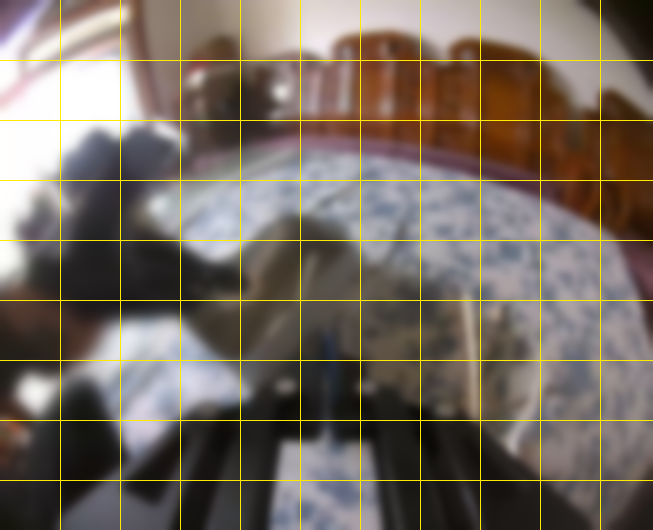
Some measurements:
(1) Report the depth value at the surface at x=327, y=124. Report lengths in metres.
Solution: 1.34 metres
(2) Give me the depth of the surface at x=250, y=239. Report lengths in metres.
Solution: 0.31 metres
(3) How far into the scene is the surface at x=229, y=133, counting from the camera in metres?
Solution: 1.56 metres
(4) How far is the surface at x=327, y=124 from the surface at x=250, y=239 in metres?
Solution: 1.36 metres
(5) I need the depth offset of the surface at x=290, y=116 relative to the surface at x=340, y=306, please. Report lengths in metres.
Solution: 1.19 metres
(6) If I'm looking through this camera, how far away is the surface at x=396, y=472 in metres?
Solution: 0.04 metres
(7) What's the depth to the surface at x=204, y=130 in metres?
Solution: 1.45 metres
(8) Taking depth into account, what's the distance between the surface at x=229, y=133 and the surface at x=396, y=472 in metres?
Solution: 2.00 metres
